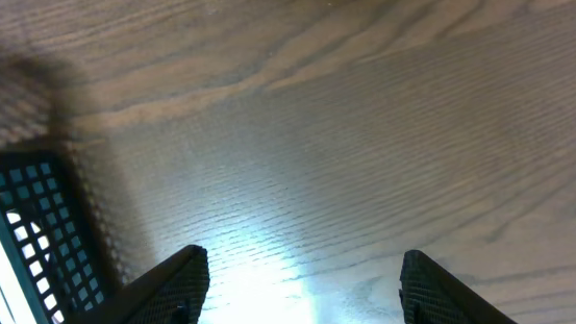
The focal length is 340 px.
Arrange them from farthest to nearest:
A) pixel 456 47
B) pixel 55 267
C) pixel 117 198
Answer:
pixel 117 198 > pixel 456 47 > pixel 55 267

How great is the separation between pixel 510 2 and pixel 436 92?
91 millimetres

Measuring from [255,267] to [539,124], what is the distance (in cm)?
26.8

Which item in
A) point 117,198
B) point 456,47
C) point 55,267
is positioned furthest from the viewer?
point 117,198

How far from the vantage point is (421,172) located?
280mm

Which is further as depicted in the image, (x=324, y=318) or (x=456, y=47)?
(x=324, y=318)

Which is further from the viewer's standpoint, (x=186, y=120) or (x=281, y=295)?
(x=281, y=295)

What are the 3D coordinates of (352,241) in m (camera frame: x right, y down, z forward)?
(0.056, 0.068, 0.291)

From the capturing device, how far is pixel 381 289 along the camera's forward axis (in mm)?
298

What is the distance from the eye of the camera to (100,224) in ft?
0.965

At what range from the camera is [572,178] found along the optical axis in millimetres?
277

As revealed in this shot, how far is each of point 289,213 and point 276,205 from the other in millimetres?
12

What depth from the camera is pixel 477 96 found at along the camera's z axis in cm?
26.8

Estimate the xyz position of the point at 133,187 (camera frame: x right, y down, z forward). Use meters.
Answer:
(-0.129, 0.021, 0.289)

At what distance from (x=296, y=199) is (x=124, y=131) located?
152 millimetres

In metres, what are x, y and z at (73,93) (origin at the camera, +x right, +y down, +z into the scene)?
(-0.174, -0.056, 0.278)

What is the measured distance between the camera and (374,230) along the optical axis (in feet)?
0.949

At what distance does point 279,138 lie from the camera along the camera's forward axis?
0.279 meters

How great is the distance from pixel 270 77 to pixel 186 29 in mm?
76

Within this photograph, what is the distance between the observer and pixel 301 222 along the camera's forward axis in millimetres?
290

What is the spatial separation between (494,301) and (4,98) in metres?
0.451

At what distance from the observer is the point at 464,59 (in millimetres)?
264

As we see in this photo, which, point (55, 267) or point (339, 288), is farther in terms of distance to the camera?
point (339, 288)
